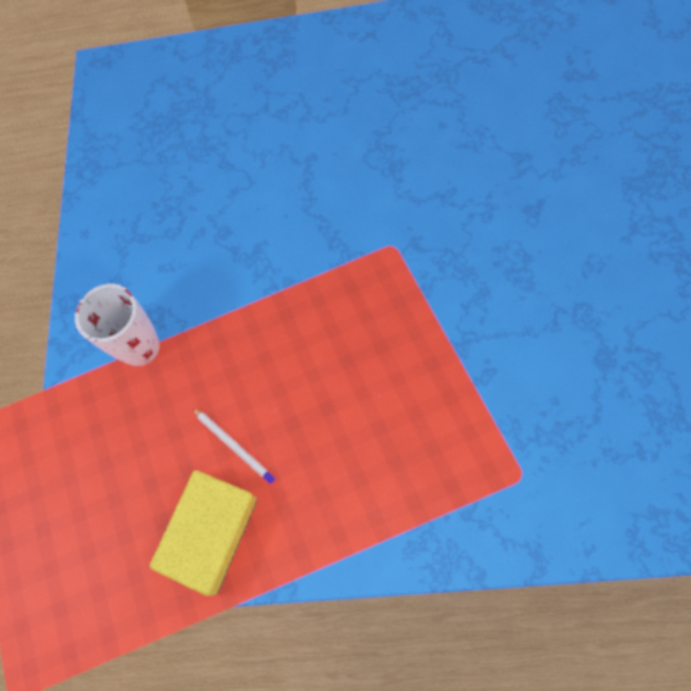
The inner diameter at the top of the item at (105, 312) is 0.063 m.
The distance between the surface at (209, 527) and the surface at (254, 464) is 0.087 m.
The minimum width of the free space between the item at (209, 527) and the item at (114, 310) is 0.156 m.
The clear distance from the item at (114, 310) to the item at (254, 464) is 0.086 m.
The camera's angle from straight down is 22°.
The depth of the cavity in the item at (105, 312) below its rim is 0.103 m.
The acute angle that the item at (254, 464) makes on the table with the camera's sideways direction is 40°.
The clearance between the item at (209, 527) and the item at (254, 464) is 0.021 m.
